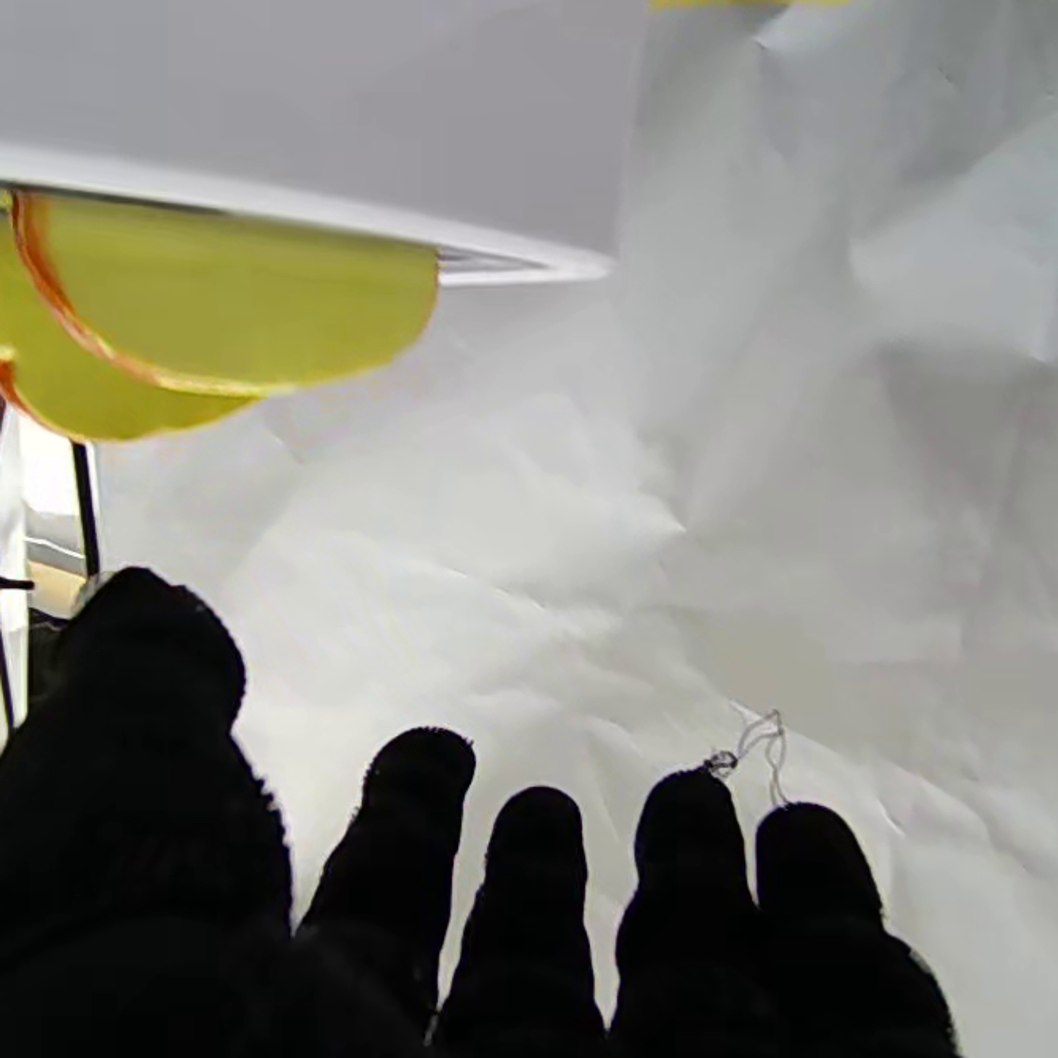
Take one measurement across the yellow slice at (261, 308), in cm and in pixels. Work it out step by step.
Physical span ~ 7.4 cm
Opposite edges: (35, 283), (423, 327)
Span in pixels = sqrt((423 - 35)**2 + (327 - 283)**2) = 390 px
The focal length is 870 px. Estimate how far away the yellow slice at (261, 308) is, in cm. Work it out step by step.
Depth = focal length * physical span / span in pixels = 870 * 7.4 / 390 = 16.5 cm
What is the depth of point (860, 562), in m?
0.701
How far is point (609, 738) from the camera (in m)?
0.831
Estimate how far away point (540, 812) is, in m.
0.145
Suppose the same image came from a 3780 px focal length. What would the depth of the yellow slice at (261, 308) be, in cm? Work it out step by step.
Depth = focal length * physical span / span in pixels = 3780 * 7.4 / 390 = 71.7 cm
